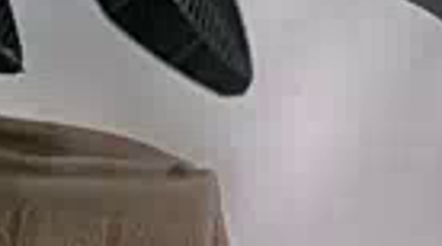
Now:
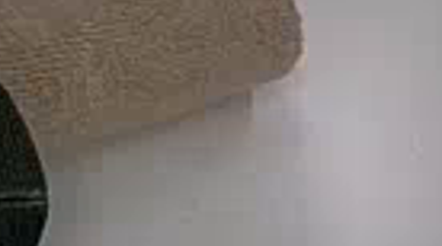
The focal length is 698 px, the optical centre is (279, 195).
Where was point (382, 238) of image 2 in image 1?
out of view
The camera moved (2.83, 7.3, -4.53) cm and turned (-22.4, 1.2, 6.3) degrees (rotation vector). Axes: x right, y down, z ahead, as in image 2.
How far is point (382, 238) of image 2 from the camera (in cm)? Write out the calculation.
In image 1: out of view, so can't triangulate
Depth ≈ 28.8 cm
